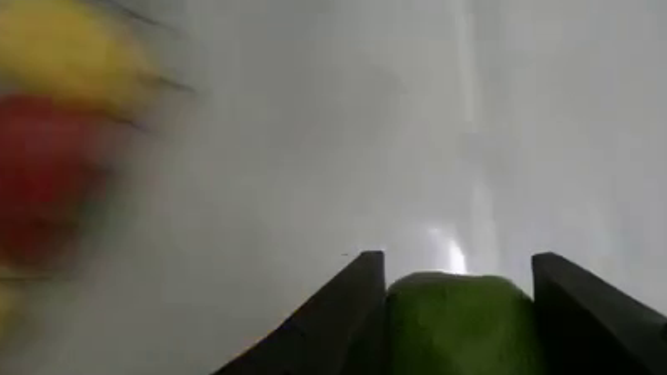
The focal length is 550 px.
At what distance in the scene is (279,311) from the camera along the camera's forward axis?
0.858 feet

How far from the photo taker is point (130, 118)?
0.284 meters

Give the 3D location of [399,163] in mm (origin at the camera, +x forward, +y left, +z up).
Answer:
(278, -34, 12)

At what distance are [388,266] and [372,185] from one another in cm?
4.1

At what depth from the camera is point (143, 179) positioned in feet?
0.910

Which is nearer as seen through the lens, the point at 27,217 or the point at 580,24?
the point at 27,217

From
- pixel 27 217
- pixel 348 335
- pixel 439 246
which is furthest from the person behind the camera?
pixel 439 246

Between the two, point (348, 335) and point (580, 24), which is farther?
point (580, 24)

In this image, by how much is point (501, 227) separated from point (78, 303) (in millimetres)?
204

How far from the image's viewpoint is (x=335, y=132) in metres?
0.282

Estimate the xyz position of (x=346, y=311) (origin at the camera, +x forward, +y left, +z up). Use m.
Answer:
(0.078, -0.002, -0.018)

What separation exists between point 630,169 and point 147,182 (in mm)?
250

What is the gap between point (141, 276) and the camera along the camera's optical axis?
0.266 metres

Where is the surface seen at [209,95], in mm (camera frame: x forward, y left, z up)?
(287, 62, 47)

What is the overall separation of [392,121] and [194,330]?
0.139 metres

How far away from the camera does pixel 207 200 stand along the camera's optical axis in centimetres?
27.5

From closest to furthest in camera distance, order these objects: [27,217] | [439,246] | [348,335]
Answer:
[348,335] < [27,217] < [439,246]

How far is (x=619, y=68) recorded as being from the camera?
0.947ft

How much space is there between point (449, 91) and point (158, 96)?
150mm

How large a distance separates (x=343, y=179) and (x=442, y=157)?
53mm

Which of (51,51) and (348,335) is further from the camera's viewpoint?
(51,51)

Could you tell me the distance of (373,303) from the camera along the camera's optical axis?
3.34 inches

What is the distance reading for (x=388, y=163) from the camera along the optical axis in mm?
278
